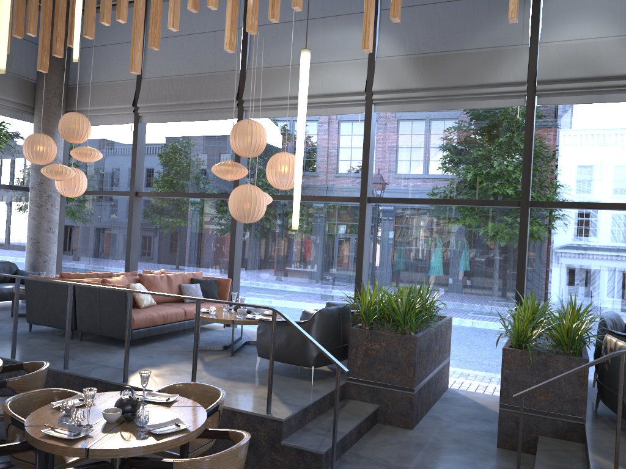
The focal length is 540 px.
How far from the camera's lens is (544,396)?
15.5 feet

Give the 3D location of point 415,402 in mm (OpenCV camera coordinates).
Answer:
(995, 1636, 5268)

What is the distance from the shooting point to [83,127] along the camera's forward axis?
27.1 ft

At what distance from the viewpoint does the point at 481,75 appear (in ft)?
22.3

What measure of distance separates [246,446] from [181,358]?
3040 millimetres

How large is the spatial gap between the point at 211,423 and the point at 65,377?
196cm

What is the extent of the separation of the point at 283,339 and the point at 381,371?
1011 mm

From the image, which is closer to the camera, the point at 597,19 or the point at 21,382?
the point at 21,382

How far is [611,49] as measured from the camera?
20.4 feet

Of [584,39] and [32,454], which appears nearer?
[32,454]

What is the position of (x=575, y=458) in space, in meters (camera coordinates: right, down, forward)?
(2.06, 1.76, 4.25)

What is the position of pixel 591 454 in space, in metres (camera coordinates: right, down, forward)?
(1.99, 1.57, 3.87)

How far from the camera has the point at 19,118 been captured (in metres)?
9.48

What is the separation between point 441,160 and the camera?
7191mm

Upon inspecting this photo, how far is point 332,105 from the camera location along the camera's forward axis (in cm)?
769

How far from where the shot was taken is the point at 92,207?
9793 millimetres

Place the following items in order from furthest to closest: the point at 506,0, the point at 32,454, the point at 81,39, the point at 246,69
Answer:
the point at 81,39 > the point at 246,69 > the point at 506,0 > the point at 32,454

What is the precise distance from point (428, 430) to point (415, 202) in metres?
3.03

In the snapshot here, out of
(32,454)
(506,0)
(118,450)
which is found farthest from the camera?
(506,0)

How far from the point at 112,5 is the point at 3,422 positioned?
7.27 meters

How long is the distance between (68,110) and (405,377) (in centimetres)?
785

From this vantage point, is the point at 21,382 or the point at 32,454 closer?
the point at 32,454

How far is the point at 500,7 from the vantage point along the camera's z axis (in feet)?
22.2
